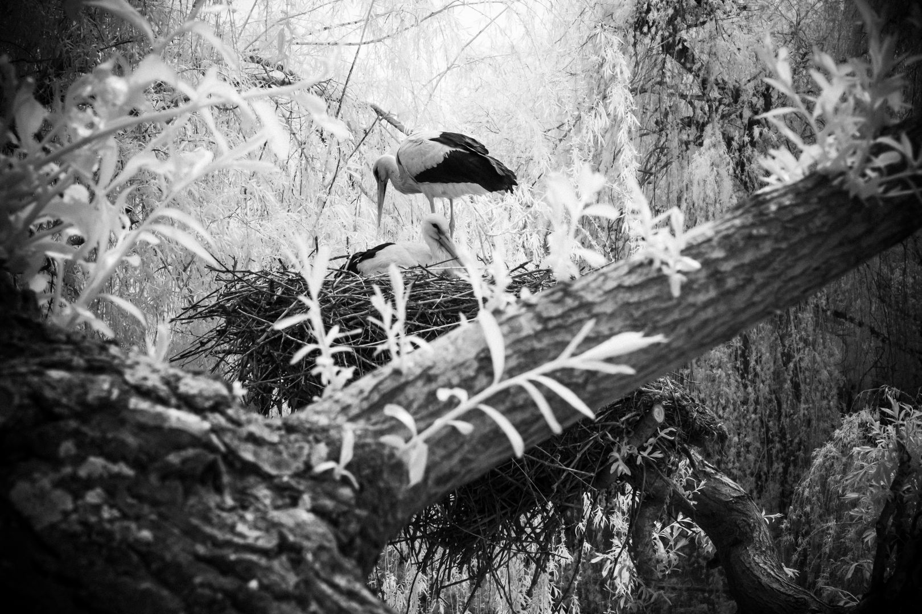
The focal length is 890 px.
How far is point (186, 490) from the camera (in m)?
1.272
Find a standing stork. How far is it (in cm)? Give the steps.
Position in the image: (441, 169)
Opposite edges: (373, 167), (514, 173)
Apparent span = sqrt((514 - 373)**2 + (173 - 167)**2) = 141 px
Real span ~ 48.1 cm
Depth = focal length * real span / apparent span = 890 * 48.1 / 141 = 303.6 cm
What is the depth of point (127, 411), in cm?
127.1
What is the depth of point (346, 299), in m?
2.130
